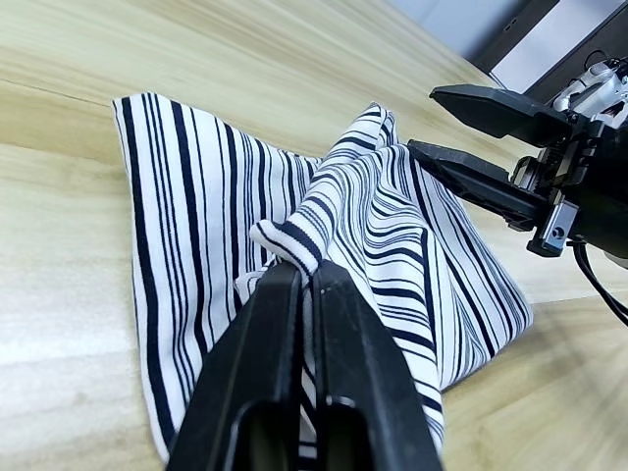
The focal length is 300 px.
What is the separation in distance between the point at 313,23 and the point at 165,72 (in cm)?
28.0

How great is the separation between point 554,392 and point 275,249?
0.250m

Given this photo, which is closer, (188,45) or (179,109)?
(179,109)

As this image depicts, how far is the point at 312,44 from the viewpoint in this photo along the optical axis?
33.6 cm

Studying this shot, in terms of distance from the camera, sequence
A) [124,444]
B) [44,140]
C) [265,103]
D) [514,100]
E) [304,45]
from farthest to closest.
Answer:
[304,45]
[265,103]
[514,100]
[44,140]
[124,444]

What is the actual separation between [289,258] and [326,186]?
0.049 meters

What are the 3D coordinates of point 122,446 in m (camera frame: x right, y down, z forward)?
(-0.056, 0.056, 0.085)

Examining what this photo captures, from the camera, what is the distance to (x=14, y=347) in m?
0.084

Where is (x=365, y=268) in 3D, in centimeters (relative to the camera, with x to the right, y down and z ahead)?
(2.3, 0.8, 13.7)

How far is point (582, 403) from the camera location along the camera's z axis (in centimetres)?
22.8

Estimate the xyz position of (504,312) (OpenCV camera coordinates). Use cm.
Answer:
(11.8, 3.8, 18.6)

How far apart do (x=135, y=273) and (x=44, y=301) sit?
2.6 cm

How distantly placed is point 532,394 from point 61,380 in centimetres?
25.8

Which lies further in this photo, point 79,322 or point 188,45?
point 188,45

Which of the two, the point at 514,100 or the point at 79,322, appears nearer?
the point at 79,322

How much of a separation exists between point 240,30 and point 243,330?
29.6cm

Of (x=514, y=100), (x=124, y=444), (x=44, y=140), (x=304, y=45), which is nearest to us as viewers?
(x=124, y=444)

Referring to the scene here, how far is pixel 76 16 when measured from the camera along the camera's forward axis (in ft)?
0.548

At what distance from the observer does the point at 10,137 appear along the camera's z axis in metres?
0.114

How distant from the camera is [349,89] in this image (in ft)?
1.067

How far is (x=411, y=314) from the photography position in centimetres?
12.5

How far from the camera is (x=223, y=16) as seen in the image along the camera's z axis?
0.260 metres

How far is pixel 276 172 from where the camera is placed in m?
0.148
